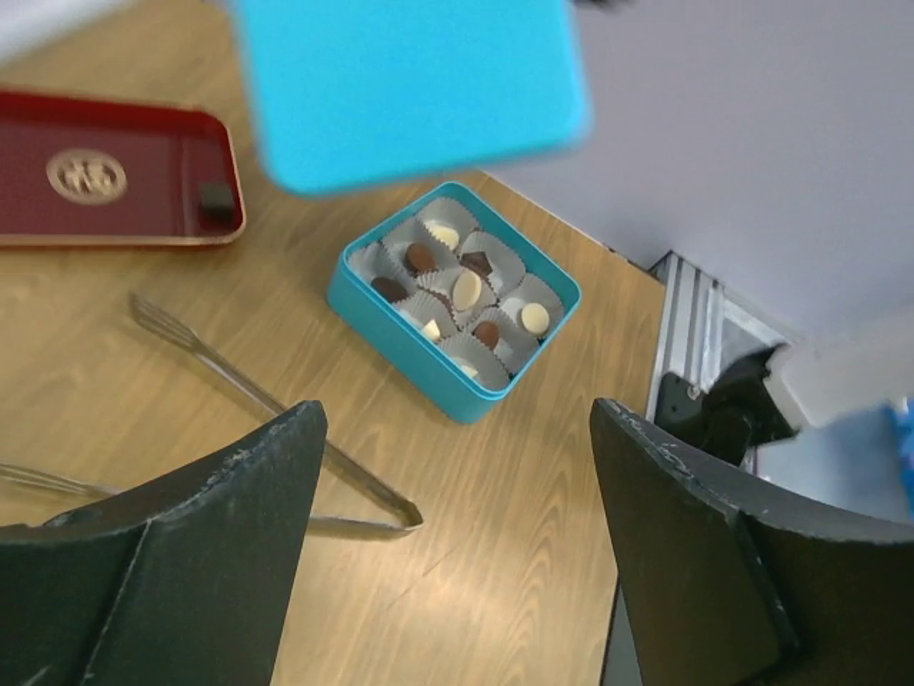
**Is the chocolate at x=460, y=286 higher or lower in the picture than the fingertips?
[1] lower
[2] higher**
[2] higher

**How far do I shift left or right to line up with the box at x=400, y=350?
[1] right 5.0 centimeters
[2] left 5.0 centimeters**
[2] left 5.0 centimeters

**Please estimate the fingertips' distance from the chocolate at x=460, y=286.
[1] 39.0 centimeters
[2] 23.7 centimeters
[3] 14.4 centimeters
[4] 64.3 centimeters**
[1] 39.0 centimeters

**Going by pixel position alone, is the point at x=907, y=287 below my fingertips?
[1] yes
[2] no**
[2] no

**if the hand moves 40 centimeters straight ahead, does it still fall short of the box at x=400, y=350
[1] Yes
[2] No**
[2] No

